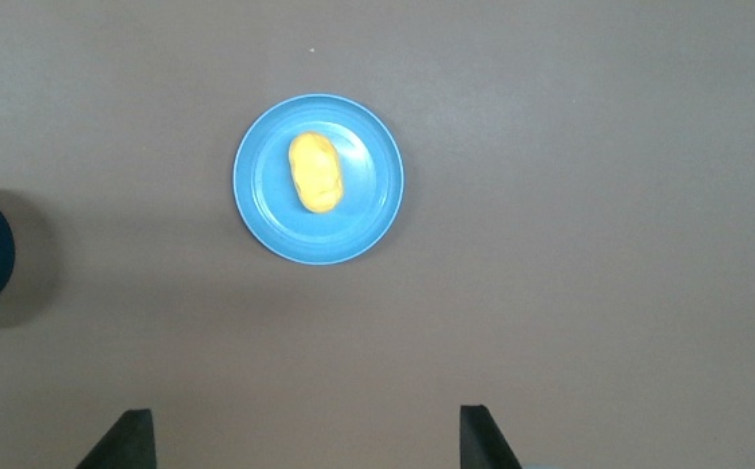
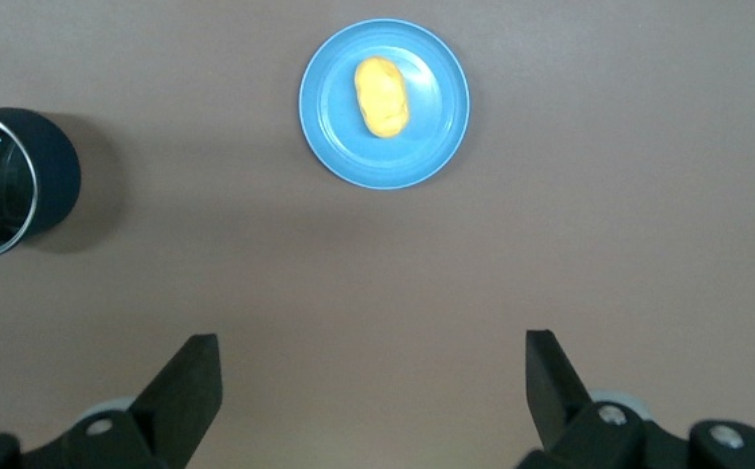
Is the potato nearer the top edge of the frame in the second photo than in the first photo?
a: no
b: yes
b: yes
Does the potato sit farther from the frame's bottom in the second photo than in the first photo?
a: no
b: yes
b: yes
